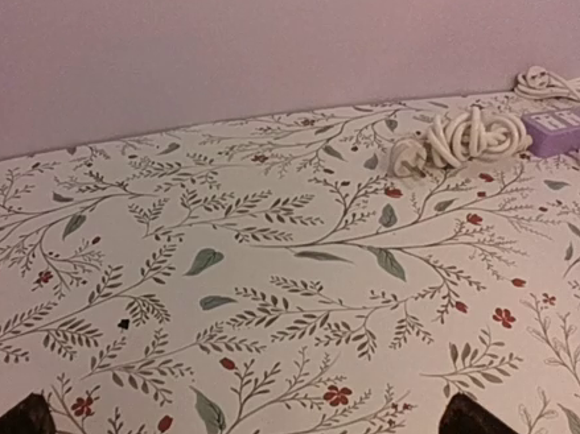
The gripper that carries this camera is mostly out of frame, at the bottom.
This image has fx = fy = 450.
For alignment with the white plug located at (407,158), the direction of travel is right.
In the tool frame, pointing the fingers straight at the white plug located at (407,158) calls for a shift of 14.2 centimetres right and 4.2 centimetres down.
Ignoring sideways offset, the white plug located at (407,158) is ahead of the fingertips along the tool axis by 29.8 centimetres.
